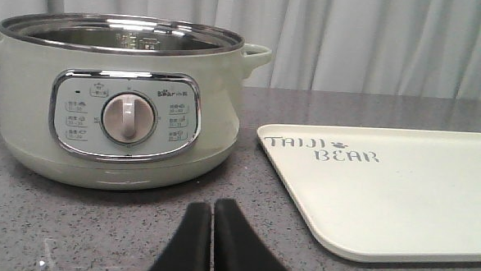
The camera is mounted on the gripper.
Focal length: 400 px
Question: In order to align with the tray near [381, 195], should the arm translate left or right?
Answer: right

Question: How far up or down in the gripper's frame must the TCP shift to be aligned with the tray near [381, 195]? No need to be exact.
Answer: down: 139 millimeters

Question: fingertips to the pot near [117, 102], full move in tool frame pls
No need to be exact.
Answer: left: 66 millimeters, down: 24 millimeters, forward: 192 millimeters

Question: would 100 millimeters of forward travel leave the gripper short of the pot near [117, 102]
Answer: yep

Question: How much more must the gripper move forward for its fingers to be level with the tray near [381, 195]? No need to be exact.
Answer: 242 millimeters

